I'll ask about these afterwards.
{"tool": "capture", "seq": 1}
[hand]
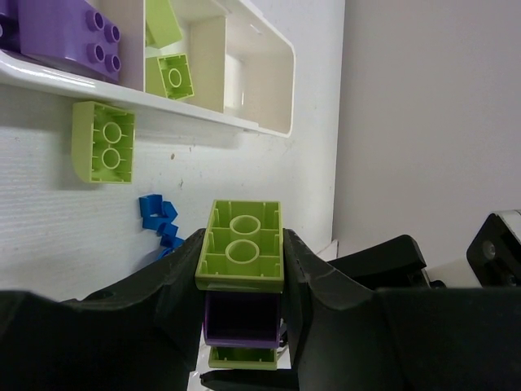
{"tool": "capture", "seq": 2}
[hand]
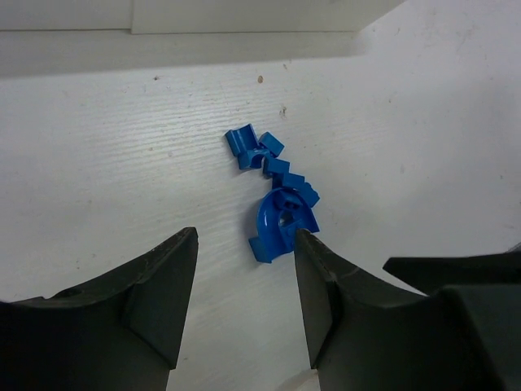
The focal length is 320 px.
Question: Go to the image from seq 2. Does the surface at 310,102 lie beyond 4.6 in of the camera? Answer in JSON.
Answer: {"result": true}

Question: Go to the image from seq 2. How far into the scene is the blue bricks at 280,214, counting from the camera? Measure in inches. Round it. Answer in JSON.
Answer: {"result_in": 8}

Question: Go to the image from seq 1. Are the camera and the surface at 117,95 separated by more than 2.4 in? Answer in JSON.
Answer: {"result": true}

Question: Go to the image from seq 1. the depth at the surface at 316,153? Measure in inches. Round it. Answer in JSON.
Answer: {"result_in": 25}

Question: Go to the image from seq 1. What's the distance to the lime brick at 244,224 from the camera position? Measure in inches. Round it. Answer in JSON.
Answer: {"result_in": 6}

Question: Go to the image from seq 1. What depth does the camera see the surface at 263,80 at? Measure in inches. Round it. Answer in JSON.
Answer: {"result_in": 14}

